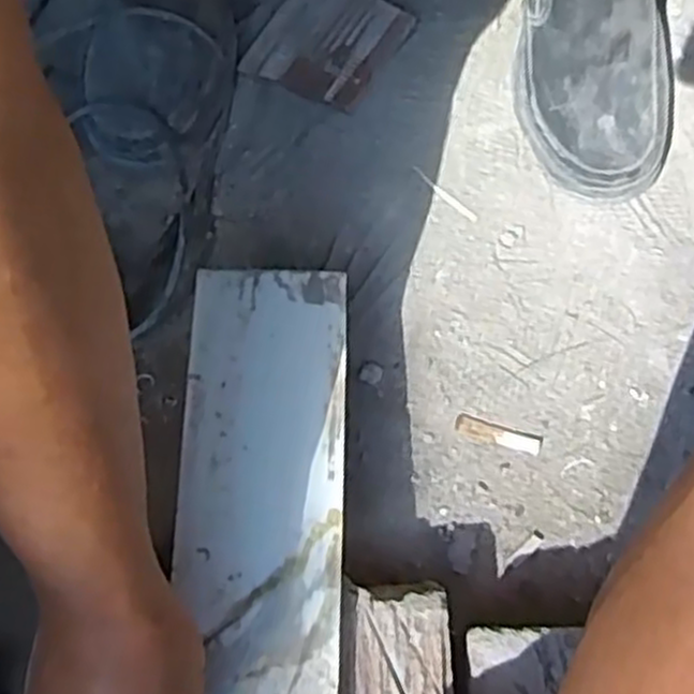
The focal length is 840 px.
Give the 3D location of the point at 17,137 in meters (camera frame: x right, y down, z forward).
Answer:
(-0.102, -0.065, 0.258)

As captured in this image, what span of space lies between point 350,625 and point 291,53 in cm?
39.1

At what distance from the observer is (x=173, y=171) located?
56.6cm

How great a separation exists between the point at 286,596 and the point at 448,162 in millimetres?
314

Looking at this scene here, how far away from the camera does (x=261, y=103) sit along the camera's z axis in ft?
1.962

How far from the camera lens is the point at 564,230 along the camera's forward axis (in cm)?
57.7

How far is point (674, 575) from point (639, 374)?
34.4 cm

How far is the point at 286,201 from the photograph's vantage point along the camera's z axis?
1.903 ft

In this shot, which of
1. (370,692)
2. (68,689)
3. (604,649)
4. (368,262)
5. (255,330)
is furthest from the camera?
(368,262)

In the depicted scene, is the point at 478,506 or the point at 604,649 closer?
the point at 604,649

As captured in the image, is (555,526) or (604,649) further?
(555,526)

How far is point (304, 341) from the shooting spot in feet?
1.621

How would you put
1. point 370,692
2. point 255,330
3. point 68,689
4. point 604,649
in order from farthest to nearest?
point 255,330 > point 370,692 > point 68,689 > point 604,649

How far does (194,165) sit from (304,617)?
12.08 inches

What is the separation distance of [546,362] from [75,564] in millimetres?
342

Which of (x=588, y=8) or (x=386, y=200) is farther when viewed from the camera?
(x=386, y=200)

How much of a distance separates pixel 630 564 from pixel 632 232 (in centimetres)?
37.2

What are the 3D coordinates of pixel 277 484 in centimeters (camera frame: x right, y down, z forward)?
(-3.9, 7.6, 46.6)

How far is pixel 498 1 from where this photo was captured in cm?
62.1

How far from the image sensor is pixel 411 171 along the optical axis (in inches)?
22.96

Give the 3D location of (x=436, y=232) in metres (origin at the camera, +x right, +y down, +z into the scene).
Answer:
(0.061, -0.079, 0.575)

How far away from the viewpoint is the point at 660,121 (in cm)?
56.5

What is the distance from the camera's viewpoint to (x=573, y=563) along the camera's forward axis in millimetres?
528
